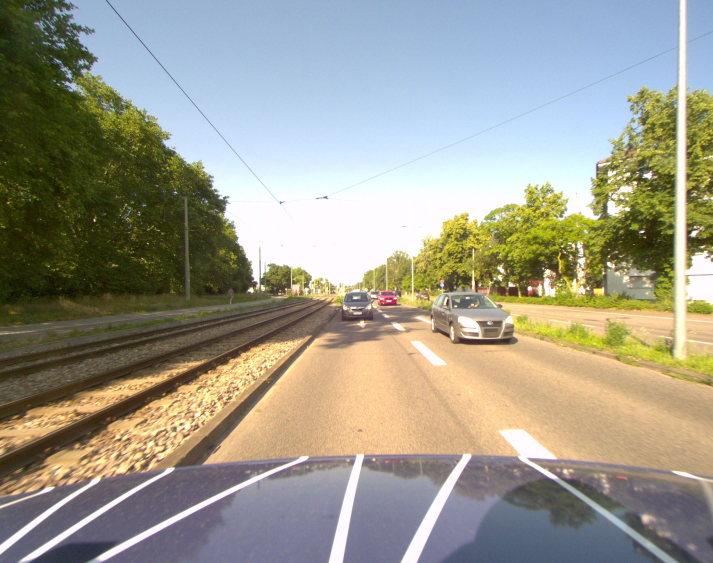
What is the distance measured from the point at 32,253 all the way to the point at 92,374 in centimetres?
2262

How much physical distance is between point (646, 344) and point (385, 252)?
178 feet

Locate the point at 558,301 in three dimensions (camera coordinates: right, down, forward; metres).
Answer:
(18.53, 1.93, 28.68)

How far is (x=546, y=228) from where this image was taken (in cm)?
2864

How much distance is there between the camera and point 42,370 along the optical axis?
6718 millimetres

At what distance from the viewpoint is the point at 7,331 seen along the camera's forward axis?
1129 cm

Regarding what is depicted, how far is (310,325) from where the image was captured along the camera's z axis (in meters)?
14.4

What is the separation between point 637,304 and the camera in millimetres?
20553

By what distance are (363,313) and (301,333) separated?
535 cm

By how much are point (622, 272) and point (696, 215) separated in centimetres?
1610

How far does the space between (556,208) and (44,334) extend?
122ft

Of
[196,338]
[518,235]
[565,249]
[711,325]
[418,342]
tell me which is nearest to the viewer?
[418,342]

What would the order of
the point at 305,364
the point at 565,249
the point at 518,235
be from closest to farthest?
the point at 305,364, the point at 565,249, the point at 518,235

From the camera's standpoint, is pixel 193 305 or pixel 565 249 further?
pixel 565 249

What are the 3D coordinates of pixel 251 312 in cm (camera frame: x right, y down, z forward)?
(-814, 245, 2464)

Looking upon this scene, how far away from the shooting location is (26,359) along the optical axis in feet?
25.5

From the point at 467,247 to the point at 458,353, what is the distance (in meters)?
59.4

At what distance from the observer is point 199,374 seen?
5501 millimetres

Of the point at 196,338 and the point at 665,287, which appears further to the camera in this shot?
the point at 665,287

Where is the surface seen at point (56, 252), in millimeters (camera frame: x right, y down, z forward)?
(-17487, -1626, 18810)

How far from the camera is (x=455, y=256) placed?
6291cm

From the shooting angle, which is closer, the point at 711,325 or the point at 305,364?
the point at 305,364

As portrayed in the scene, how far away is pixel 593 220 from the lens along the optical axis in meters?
26.7
